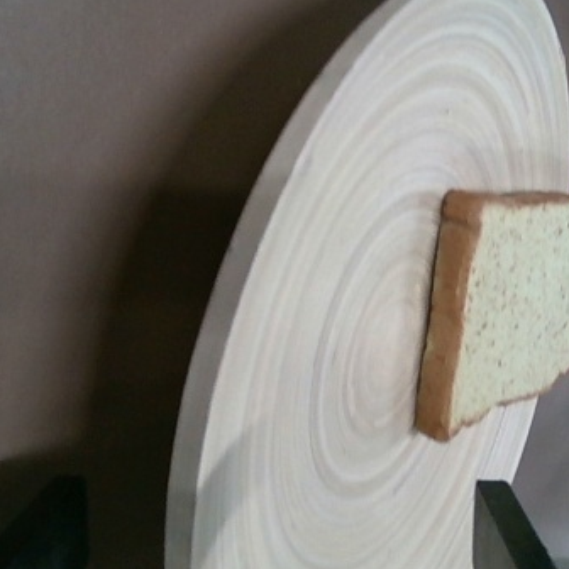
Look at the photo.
Break down the path from the hand to the bread into its three gripper-frame parts.
Right by 103mm, then up by 33mm, then forward by 153mm.
Break down the path from the hand to the round wooden plate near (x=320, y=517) into its three gripper-frame parts.
Right by 9mm, then down by 41mm, then forward by 65mm.
